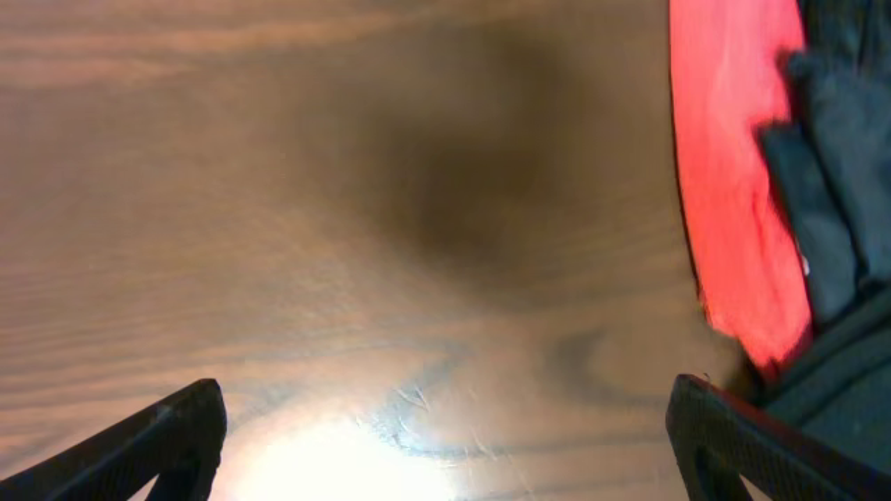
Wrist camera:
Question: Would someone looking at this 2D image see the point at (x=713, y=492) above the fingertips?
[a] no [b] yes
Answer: [a] no

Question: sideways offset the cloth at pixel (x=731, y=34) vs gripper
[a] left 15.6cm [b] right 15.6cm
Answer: [b] right 15.6cm

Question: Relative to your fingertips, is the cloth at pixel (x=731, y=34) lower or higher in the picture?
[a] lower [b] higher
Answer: [b] higher

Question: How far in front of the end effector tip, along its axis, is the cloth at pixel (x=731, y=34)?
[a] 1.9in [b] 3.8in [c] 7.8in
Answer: [c] 7.8in

